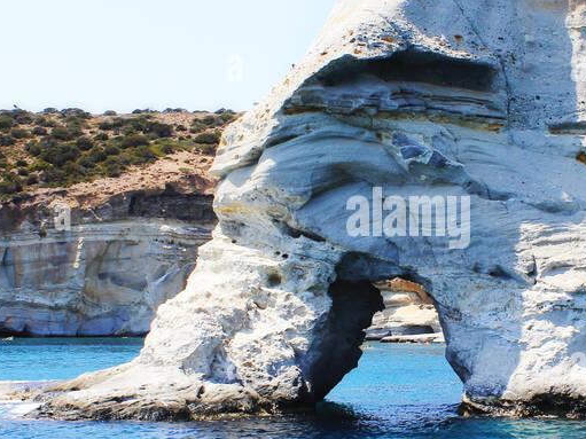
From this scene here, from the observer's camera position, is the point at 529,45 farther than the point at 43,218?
No

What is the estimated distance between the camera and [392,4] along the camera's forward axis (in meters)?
24.4

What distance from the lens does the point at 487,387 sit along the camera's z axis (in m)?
23.0

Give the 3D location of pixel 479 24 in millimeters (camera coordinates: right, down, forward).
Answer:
(4516, -4700, 25358)

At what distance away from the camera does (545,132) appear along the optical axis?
24.7 m

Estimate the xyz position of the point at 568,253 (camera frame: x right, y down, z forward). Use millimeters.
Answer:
(6088, 750, 22868)

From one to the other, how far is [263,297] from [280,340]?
1.08 metres

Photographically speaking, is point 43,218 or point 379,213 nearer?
point 379,213

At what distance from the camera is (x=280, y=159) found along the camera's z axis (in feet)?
79.2

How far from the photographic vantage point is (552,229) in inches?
915

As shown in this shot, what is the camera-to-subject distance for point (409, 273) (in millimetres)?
24239

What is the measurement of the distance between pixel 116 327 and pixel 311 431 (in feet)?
146

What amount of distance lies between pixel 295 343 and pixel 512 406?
5057 millimetres

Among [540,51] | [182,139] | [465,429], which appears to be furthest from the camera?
[182,139]

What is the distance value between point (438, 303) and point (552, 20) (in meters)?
7.74

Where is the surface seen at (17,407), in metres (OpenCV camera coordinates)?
(-6.43, 4.44, 25.51)

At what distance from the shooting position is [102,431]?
70.6ft

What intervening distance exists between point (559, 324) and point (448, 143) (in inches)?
191

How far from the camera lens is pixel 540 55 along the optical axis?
83.8ft

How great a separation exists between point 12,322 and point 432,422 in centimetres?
4413

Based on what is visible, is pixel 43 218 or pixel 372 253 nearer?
pixel 372 253

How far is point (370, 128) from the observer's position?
2405 centimetres

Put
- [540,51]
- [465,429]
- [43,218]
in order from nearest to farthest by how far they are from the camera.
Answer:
[465,429] → [540,51] → [43,218]
